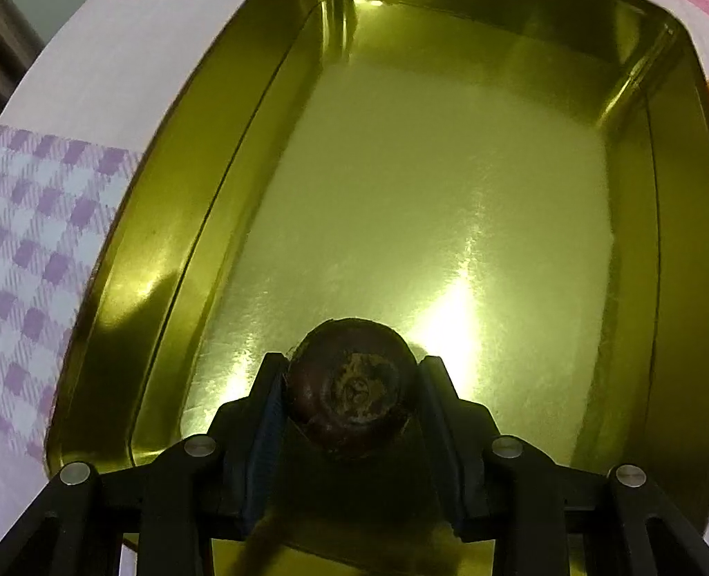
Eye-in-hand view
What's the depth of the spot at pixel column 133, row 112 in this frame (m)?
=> 0.166 meters
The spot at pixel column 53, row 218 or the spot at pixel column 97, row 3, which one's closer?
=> the spot at pixel column 53, row 218
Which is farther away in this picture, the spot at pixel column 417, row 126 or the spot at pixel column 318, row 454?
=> the spot at pixel column 417, row 126
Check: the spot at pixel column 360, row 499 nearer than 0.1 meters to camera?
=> no
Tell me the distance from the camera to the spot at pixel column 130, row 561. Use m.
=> 0.119 meters
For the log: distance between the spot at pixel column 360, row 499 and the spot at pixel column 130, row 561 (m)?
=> 0.092 meters
